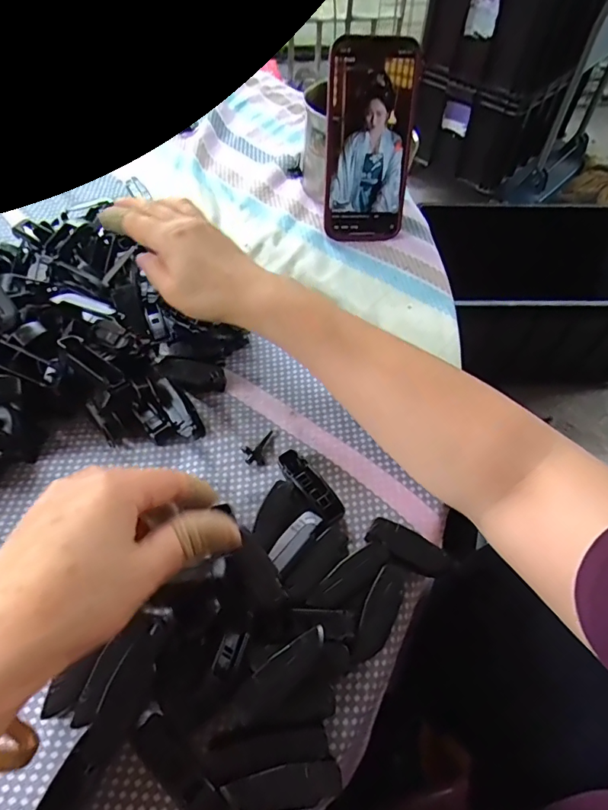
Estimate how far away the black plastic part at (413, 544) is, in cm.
29.4
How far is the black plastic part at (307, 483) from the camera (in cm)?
31.5
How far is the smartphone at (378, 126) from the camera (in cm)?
43.3
